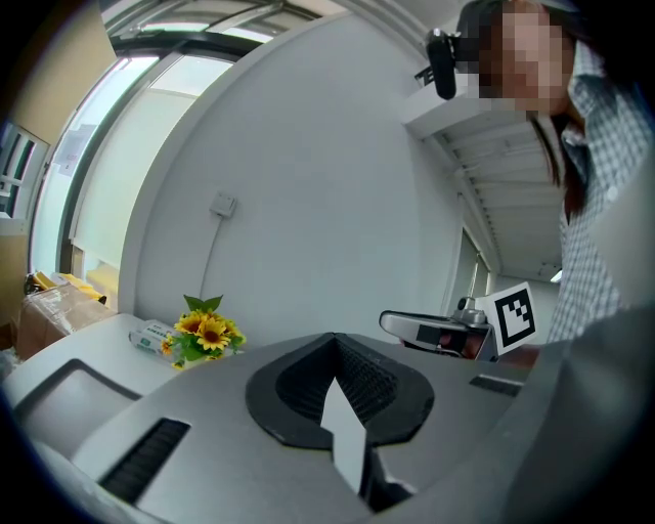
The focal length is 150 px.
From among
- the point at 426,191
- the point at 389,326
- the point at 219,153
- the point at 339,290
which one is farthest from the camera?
the point at 426,191

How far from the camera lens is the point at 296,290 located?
0.66 metres

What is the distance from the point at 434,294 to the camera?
1.25 meters

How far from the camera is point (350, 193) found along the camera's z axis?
74.8 centimetres

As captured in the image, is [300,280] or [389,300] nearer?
[300,280]

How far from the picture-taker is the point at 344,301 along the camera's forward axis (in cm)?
78.4

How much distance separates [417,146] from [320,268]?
126.2cm

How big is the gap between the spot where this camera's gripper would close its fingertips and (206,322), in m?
0.38

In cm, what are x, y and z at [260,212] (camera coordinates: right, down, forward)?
(-27.7, -18.9, 57.1)

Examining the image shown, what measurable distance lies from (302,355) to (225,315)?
0.63m

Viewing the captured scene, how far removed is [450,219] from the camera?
1312mm

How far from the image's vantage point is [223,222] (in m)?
0.51

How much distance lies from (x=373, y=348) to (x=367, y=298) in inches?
32.06

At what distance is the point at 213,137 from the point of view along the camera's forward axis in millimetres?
439

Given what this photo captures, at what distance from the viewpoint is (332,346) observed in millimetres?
100

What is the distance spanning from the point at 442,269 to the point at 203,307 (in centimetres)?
170.7

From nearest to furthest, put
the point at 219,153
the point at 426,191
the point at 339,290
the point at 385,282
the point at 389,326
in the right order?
the point at 389,326 → the point at 219,153 → the point at 339,290 → the point at 385,282 → the point at 426,191

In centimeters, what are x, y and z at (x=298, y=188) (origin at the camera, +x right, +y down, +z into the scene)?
(-13.7, -30.8, 62.8)

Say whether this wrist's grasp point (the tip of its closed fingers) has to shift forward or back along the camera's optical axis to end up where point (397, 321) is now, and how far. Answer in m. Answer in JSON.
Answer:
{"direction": "forward", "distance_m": 0.071}

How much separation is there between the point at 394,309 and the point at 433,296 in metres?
0.57

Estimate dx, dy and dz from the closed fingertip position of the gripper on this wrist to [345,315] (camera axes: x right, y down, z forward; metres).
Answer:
(0.074, 0.247, 0.685)

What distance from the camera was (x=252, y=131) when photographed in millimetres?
508

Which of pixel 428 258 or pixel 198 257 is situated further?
pixel 428 258

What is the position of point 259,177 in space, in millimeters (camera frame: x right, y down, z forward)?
(-286, -334, 553)

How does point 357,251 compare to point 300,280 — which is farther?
point 357,251

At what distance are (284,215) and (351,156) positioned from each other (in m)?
0.50

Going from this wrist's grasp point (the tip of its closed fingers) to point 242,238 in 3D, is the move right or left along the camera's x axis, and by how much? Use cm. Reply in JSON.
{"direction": "left", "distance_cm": 34.8}
